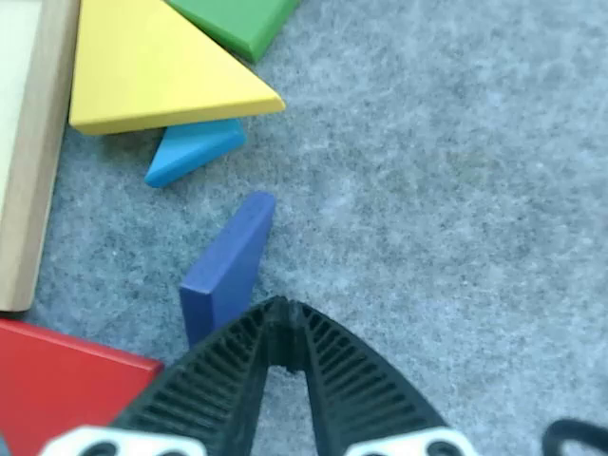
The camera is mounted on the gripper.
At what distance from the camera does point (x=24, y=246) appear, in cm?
around 13.5 centimetres

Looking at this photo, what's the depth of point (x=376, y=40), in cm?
around 14.9 centimetres

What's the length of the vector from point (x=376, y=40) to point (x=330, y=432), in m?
around 0.126 metres

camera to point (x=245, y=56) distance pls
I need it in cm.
around 14.7 centimetres

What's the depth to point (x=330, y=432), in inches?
around 3.2 inches

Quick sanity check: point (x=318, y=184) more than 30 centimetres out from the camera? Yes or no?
no

